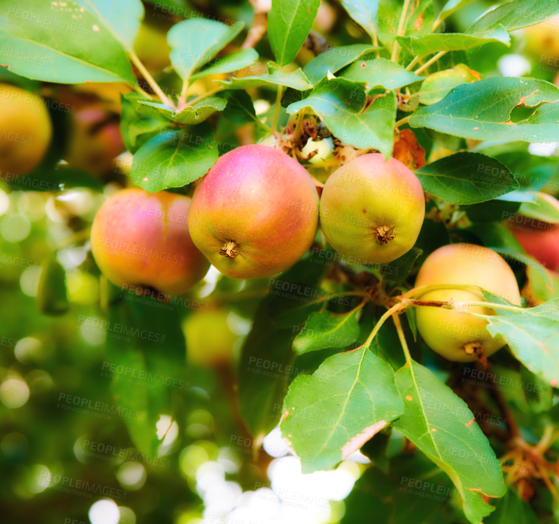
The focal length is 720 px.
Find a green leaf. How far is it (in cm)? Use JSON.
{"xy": [147, 359], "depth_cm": 39.6}
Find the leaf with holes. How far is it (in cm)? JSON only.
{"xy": [339, 408], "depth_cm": 27.8}
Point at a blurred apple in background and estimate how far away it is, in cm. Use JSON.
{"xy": [94, 139], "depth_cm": 45.0}
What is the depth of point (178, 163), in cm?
30.6
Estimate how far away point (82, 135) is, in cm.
44.6
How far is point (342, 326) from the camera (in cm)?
32.2
